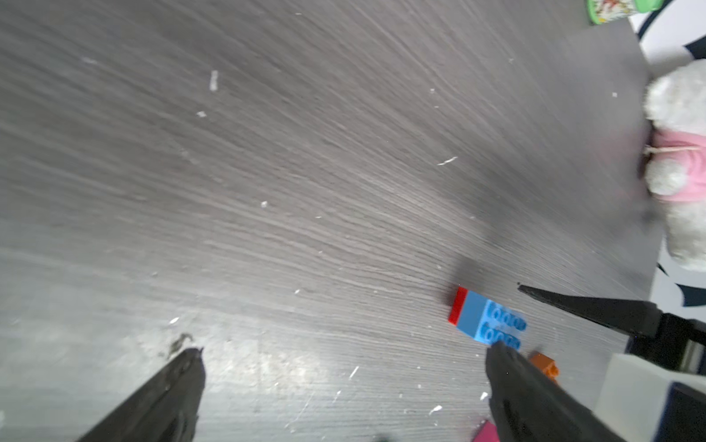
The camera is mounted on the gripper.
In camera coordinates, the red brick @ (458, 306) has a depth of 27.3 cm.
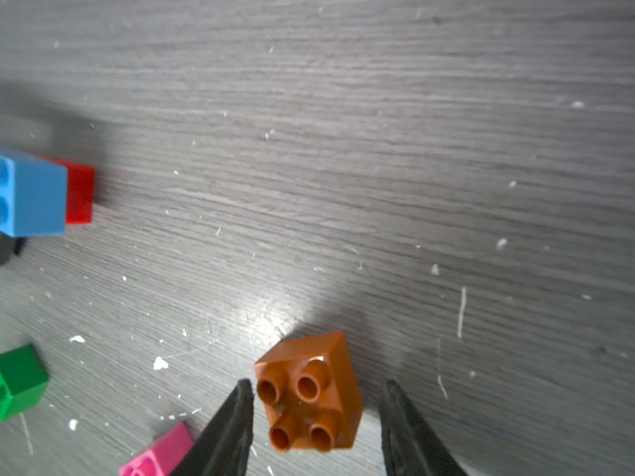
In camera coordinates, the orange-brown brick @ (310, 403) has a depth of 9.3 cm.
